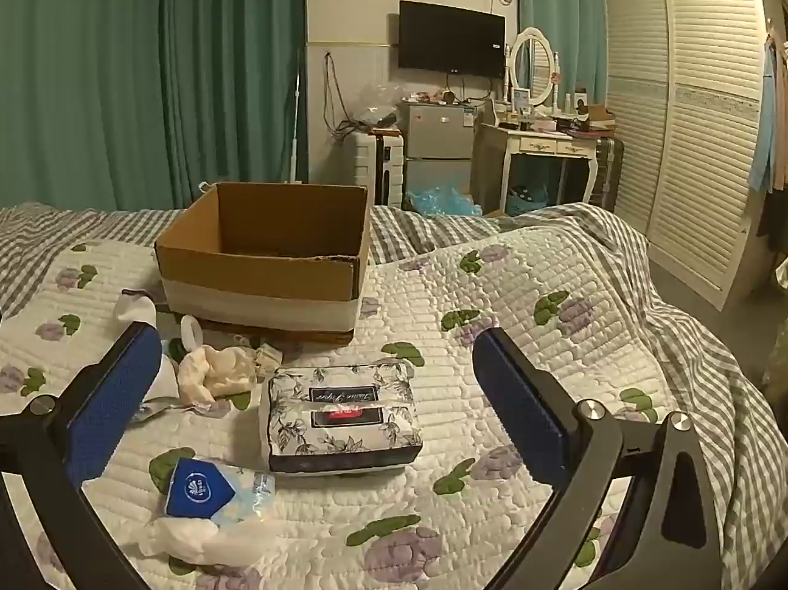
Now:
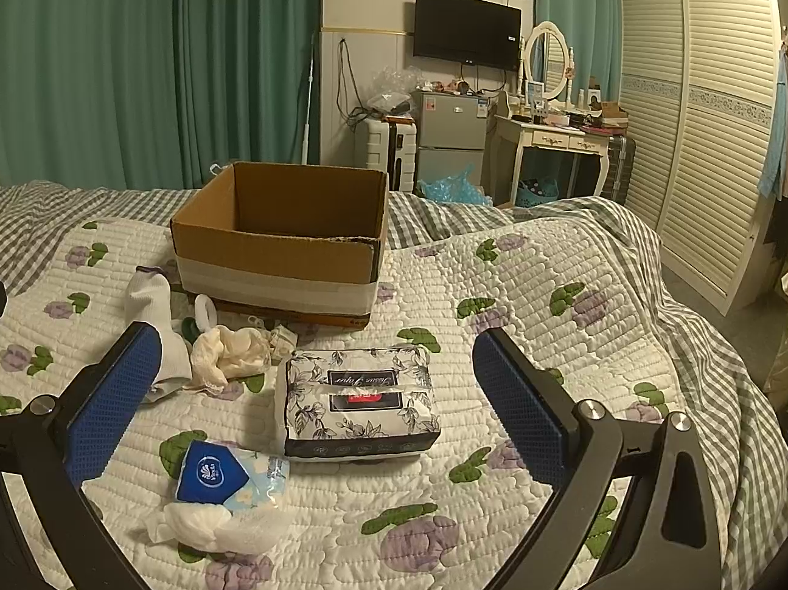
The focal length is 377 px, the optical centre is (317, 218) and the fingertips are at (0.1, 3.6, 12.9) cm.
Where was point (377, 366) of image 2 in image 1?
[358, 382]
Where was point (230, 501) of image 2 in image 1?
[218, 516]
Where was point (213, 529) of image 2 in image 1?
[201, 542]
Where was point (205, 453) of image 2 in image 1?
[192, 470]
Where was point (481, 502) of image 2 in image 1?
[464, 513]
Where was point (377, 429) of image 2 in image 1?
[358, 444]
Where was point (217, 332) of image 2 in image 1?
[202, 351]
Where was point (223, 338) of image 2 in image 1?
[208, 357]
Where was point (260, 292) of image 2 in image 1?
[245, 311]
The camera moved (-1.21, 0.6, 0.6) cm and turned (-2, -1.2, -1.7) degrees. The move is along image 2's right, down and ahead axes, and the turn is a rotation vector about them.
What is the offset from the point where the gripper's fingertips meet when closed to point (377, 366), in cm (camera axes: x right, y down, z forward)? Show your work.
Same point in image 1: (358, 382)
Lens distortion: too large to triangulate
Depth ≈ 27.4 cm
Right of the camera ≈ 4.6 cm
Down from the camera ≈ 11.4 cm
From the fingertips = (right, down, depth) − fingertips = (4.6, 11.4, 27.4) − (0.1, 3.6, 12.9) = (4.5, 7.8, 14.5) cm
Would the fingertips close on that exact spot? no
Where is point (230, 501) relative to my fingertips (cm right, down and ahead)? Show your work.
Same point in image 1: (218, 516)
Lens distortion: too large to triangulate
Depth ≈ 18.9 cm
Right of the camera ≈ -5.7 cm
Down from the camera ≈ 18.5 cm
From the fingertips = (right, down, depth) − fingertips = (-5.7, 18.5, 18.9) − (0.1, 3.6, 12.9) = (-5.8, 14.9, 6.0) cm
Would the fingertips close on that exact spot? no
